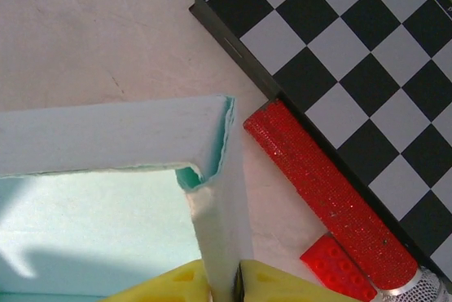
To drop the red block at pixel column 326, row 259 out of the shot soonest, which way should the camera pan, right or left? left
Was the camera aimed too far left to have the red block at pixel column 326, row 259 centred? yes
